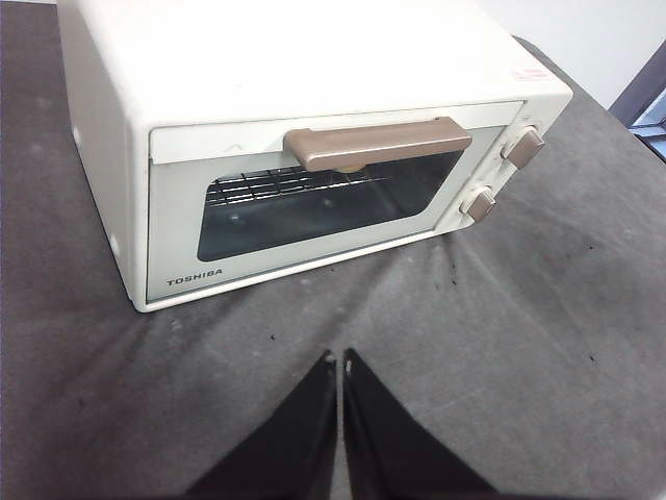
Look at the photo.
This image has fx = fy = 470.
Looking through the camera, the spot at (621,155) is about 845 mm away.
The z-distance from the camera to the spot at (31,473) is 293 mm.
Along the camera's viewing axis, the spot at (250,432) is 350 mm out.
